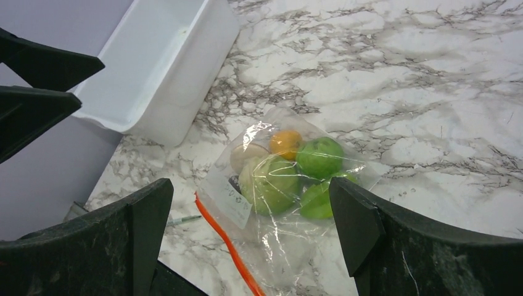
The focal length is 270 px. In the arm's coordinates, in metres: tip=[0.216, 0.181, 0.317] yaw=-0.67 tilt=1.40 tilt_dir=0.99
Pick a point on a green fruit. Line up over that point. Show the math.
Green fruit: at (320, 155)
Where the gripper would land: (349, 251)
Offset right in the image: about -0.009 m
Offset up in the image: about 0.129 m
Image right, in the arm's axes = (cos(yaw), sin(yaw)) = (cos(-0.67), sin(-0.67)) = (0.784, -0.621)
Image up, in the arm's axes = (-sin(yaw), cos(yaw)) = (0.621, 0.784)
Move = offset right * image right + offset up * image up = -0.009 * (0.784, -0.621) + 0.129 * (0.621, 0.784) = (0.073, 0.107) m
Target = tip + move = (0.216, 0.181) + (0.073, 0.107) = (0.289, 0.288) m
Length of the move = sqrt(0.073^2 + 0.107^2) = 0.130 m
Lined up already (within 0.02 m)? 0.130 >= 0.02, so no
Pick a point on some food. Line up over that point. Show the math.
Food: at (285, 140)
Where the gripper would land: (349, 251)
Offset right in the image: about -0.068 m
Offset up in the image: about 0.179 m
Image right, in the arm's axes = (cos(yaw), sin(yaw)) = (cos(-0.67), sin(-0.67)) = (0.784, -0.621)
Image up, in the arm's axes = (-sin(yaw), cos(yaw)) = (0.621, 0.784)
Move = offset right * image right + offset up * image up = -0.068 * (0.784, -0.621) + 0.179 * (0.621, 0.784) = (0.058, 0.183) m
Target = tip + move = (0.216, 0.181) + (0.058, 0.183) = (0.274, 0.364) m
Length of the move = sqrt(0.058^2 + 0.183^2) = 0.192 m
Lined up already (within 0.02 m)? 0.192 >= 0.02, so no
